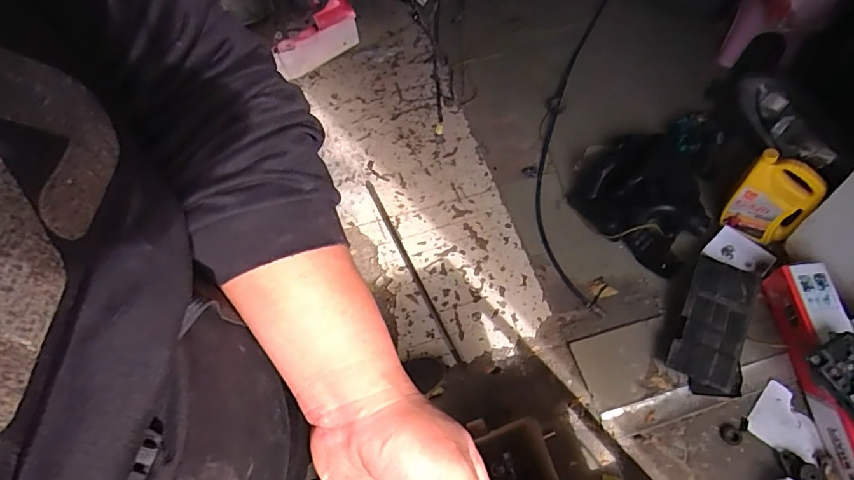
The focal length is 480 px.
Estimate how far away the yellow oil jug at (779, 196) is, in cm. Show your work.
Edges: (805, 162), (754, 239)
Actual span ≈ 27.4 cm
Apparent span = √((805 − 754)² + (239 − 162)²) = 92 px
Depth = focal length × actual span / apparent span = 480 × 27.4 / 92 = 143.0 cm
